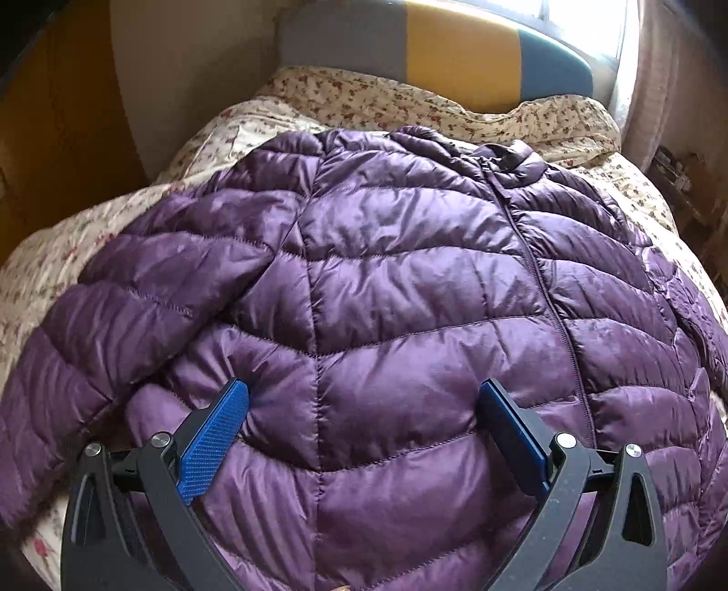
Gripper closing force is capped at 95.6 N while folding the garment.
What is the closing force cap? 95.6 N
From where this photo was taken, how far away is the purple puffer jacket seen at (386, 291)? No need to be exact. Use a full sentence. The purple puffer jacket seen at (386, 291) sits 139 mm from the camera.
Which has the lower depth value, pixel (551, 128) or pixel (189, 303)? Use a full sentence. In the comparison between pixel (551, 128) and pixel (189, 303), the closer to the camera is pixel (189, 303).
i need the depth for pixel (470, 362)
No need to be exact. Tell me briefly. The z-distance from the camera to pixel (470, 362) is 118 mm.
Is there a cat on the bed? No, there is no cat on the bed.
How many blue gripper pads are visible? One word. Two
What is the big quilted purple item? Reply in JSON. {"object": "puffer jacket"}
I want to know how far pixel (214, 120) is from the camera. No need to be exact. Tell me briefly. The z-distance from the camera to pixel (214, 120) is 485 mm.
